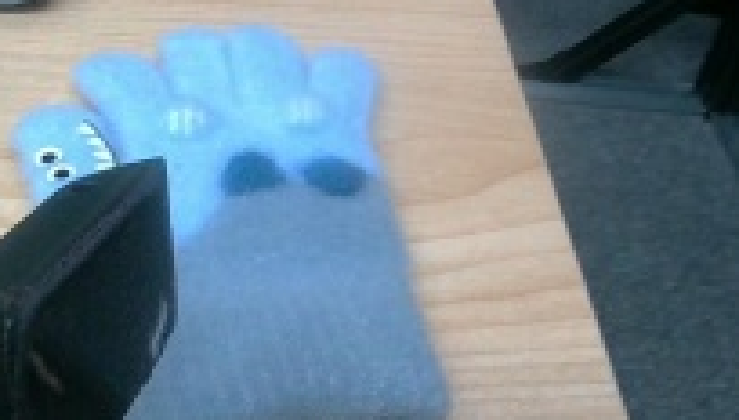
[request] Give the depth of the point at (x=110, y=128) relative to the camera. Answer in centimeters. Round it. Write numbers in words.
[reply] eighteen centimetres
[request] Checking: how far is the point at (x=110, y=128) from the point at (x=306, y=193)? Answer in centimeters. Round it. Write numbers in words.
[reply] five centimetres
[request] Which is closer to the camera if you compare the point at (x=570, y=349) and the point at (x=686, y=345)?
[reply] the point at (x=570, y=349)
